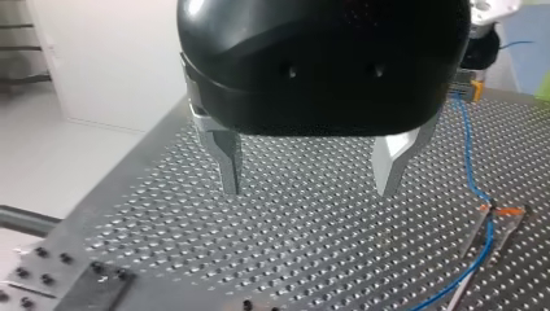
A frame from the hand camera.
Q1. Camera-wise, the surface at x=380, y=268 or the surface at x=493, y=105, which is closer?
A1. It looks like the surface at x=380, y=268 is nearer.

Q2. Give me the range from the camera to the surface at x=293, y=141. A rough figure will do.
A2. Maybe 0.66 metres.

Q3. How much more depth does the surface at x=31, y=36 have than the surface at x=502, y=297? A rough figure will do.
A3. Looks like 1.47 metres.

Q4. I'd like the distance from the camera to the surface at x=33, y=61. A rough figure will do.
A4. Approximately 2.01 metres.

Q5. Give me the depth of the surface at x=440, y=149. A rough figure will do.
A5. Roughly 0.67 metres from the viewpoint.

